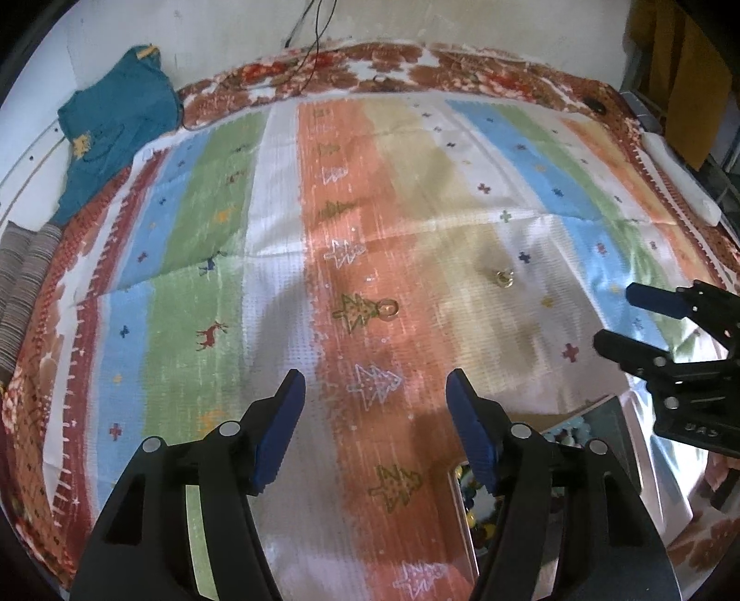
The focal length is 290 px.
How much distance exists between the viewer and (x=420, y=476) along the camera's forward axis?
0.18 m

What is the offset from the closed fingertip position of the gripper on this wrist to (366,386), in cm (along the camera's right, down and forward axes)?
(-0.7, 2.8, 8.4)

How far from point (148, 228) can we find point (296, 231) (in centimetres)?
24.9

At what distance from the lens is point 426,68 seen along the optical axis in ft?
1.81

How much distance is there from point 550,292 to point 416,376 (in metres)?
0.17

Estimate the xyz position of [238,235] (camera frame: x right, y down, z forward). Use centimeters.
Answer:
(-15.2, -7.8, 28.6)

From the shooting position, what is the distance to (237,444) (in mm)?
69

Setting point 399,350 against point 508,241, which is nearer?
point 399,350

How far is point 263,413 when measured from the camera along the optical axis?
3.38 inches

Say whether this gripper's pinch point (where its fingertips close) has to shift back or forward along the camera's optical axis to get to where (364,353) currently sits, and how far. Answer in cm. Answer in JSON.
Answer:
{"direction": "forward", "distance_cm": 9.8}

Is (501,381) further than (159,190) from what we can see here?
No

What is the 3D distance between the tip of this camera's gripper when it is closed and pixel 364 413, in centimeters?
8.6

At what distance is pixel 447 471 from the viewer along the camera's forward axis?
0.18 meters

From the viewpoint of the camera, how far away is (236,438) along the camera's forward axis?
0.231ft

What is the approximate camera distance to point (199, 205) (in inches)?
12.53

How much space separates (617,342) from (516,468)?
0.366 ft

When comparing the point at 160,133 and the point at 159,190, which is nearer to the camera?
the point at 159,190

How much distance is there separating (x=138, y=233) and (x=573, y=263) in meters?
0.59

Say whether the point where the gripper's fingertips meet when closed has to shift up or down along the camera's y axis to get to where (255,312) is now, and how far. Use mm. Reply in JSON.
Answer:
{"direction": "up", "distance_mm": 28}

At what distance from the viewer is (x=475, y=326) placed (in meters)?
0.24

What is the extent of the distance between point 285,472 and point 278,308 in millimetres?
141

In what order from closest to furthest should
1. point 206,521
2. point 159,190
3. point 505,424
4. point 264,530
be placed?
point 206,521, point 505,424, point 264,530, point 159,190

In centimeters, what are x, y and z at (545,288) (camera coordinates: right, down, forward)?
(17.9, -1.8, 26.1)

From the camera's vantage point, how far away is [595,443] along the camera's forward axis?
6.1 centimetres

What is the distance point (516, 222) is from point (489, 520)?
0.31 m

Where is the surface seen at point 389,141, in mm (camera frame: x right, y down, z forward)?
(22, -249, 382)

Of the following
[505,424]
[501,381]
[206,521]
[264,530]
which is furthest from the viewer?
[501,381]
